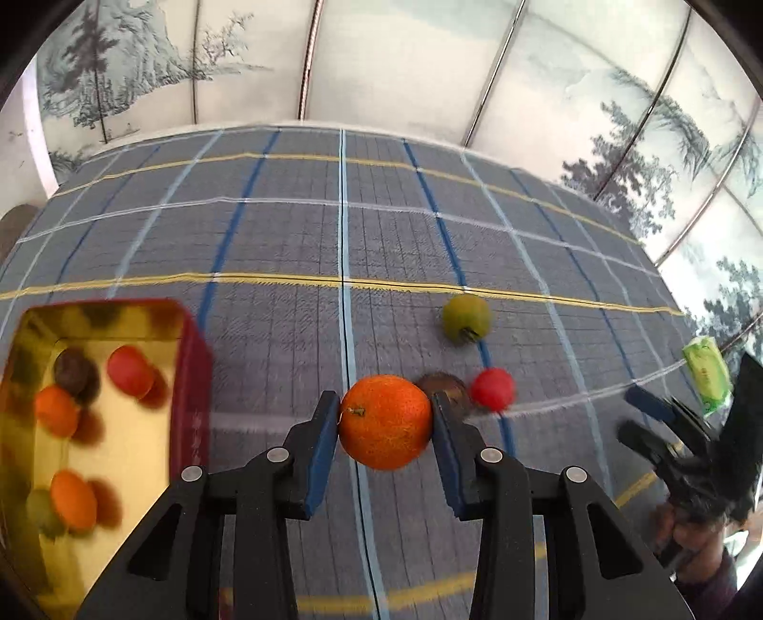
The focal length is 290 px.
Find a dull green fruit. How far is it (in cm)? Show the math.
Location: (466, 317)
Opposite edges: (441, 319), (491, 316)
Size in pixels = √((491 − 441)² + (319 − 316)²) = 50 px
Physical size ≈ 3.6 cm
Distance = focal length × physical size / size in pixels = 290 × 3.6 / 50 = 20.9 cm
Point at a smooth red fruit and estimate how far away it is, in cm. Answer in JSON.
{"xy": [493, 388], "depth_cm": 17.2}
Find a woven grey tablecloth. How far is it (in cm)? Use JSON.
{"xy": [343, 238], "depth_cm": 25.2}
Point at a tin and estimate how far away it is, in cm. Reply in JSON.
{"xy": [188, 381], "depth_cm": 12.0}
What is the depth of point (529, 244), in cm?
32.3
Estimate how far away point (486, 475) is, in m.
0.067
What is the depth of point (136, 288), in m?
0.178
